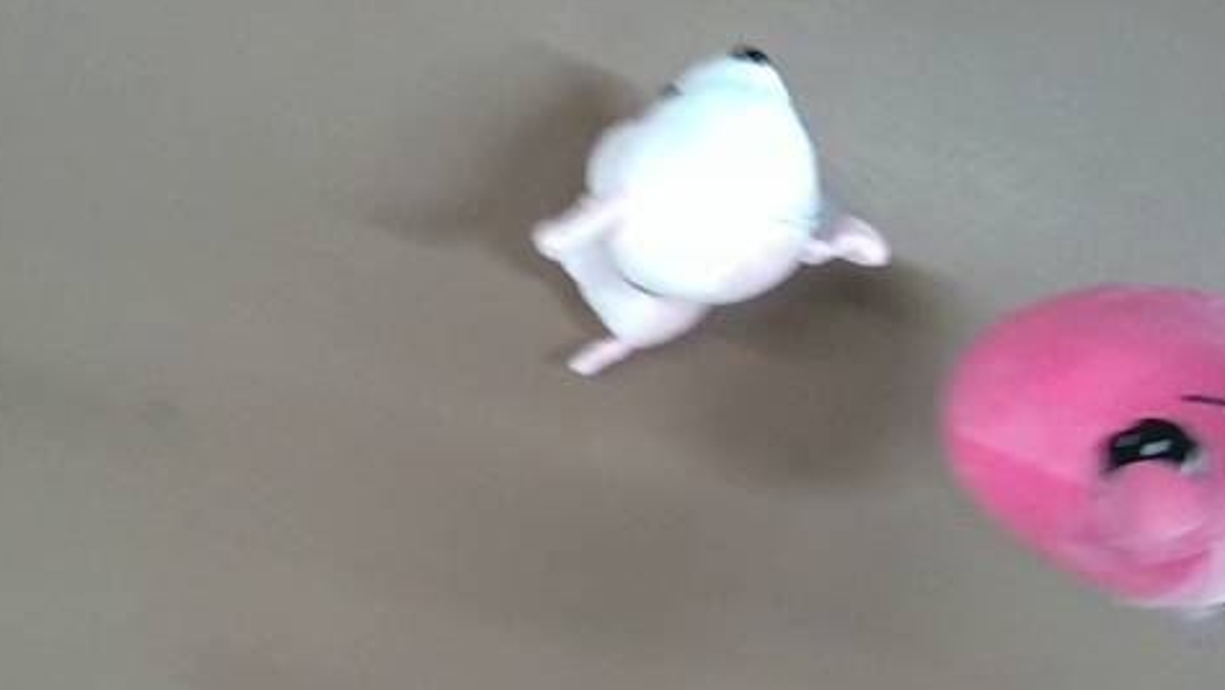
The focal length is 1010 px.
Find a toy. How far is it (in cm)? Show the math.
Position in the image: (701, 210)
Opposite edges: (651, 105), (726, 301)
Size in pixels = √((726 - 651)² + (301 - 105)²) = 210 px
Real size ≈ 9.4 cm
Depth = focal length × real size / size in pixels = 1010 × 9.4 / 210 = 45.2 cm
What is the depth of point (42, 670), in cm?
62.8
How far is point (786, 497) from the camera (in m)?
0.68
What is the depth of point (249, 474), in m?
0.61
